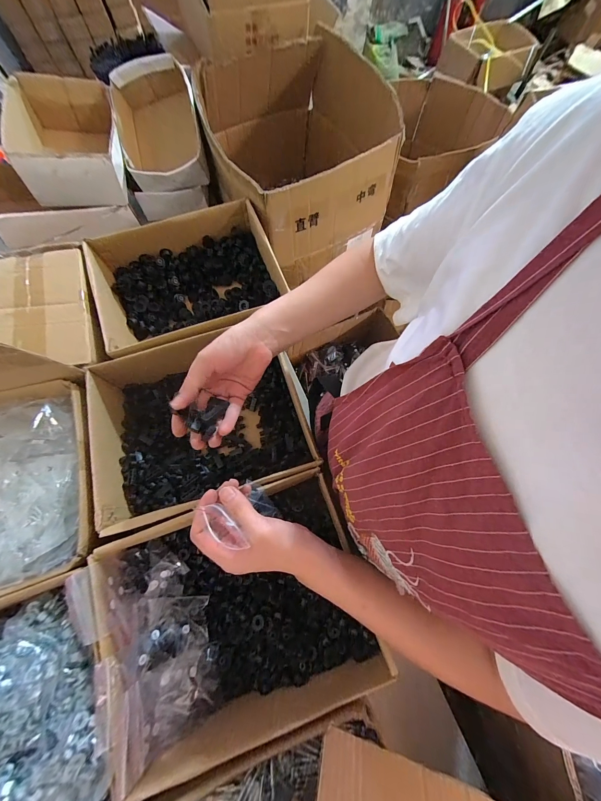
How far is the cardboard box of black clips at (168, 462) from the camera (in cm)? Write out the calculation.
Edges: (90, 460), (304, 396)
Actual size ≈ 37.0 cm
Size in the image = √((304 − 90)² + (460 − 396)²) = 223 px
Focal length ≈ 280 px
Distance from the camera = focal length × actual size ÷ size in the image = 280 × 37.0 ÷ 223 = 46.5 cm
